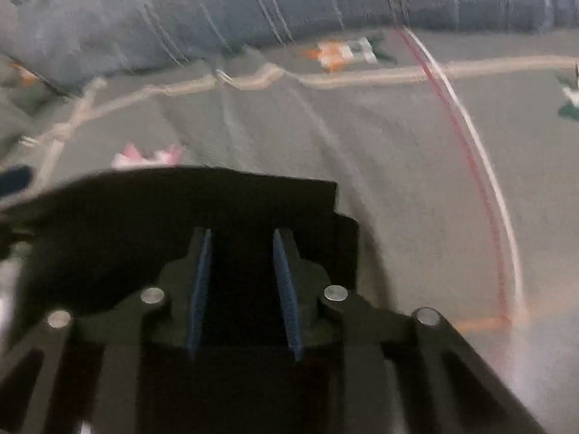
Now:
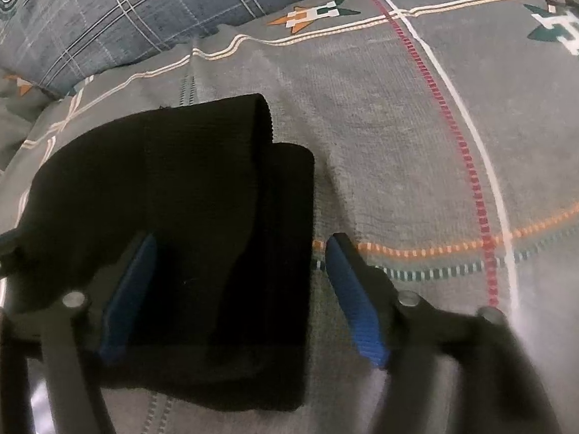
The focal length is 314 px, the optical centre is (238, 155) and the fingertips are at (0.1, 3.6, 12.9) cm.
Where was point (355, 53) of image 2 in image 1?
[395, 109]
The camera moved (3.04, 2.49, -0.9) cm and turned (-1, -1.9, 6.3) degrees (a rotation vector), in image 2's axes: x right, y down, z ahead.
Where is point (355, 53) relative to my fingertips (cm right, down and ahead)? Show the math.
Match in image 1: (395, 109)
Lens distortion: too large to triangulate
Estimated depth ≈ 20.9 cm
Right of the camera ≈ 8.5 cm
Down from the camera ≈ -7.4 cm
From the fingertips = (right, down, depth) − fingertips = (8.5, -7.4, 20.9) − (0.1, 3.6, 12.9) = (8.4, -11.0, 8.0) cm
Between the fingers? no
